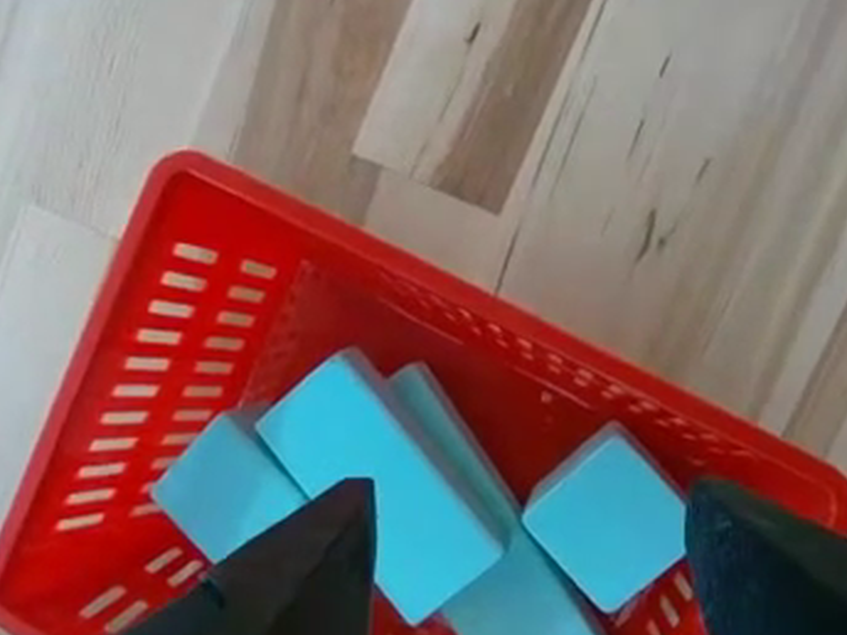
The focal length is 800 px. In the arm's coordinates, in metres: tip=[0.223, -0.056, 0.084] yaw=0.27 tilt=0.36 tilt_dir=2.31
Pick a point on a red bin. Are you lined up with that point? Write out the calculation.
Red bin: pixel (119, 461)
Going straight down, the gripper lands at: (569, 456)
Offset right in the picture ≈ -0.107 m
Offset up in the picture ≈ -0.001 m
Picture right, in the arm's axes = (cos(yaw), sin(yaw)) = (cos(0.27), sin(0.27)) = (0.964, 0.267)
Picture up, in the arm's axes = (-sin(yaw), cos(yaw)) = (-0.267, 0.964)
Move = offset right × picture right + offset up × picture up = -0.107 × (0.964, 0.267) + (-0.001) × (-0.267, 0.964) = (-0.103, -0.030) m
New position = tip + move = (0.223, -0.056) + (-0.103, -0.030) = (0.120, -0.086) m
Length of the move = √((-0.103)² + (-0.030)²) = 0.107 m
Lined up (within 0.02 m)? 0.107 ≥ 0.02, so no
